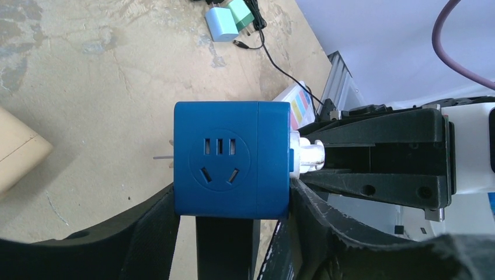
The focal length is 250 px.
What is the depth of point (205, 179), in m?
0.121
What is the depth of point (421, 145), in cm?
16.9
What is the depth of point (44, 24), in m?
0.239
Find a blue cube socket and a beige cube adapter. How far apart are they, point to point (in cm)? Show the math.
Blue cube socket: pixel (231, 134), depth ≈ 12.0 cm
Beige cube adapter: pixel (24, 148), depth ≈ 17.0 cm
Gap in the image plane ≈ 14.6 cm
Depth gap = 17.0 − 12.0 = 5.0 cm
Distance = √(gap in the image plane² + depth gap²) = √(14.6² + 5.0²) = 15.4 cm
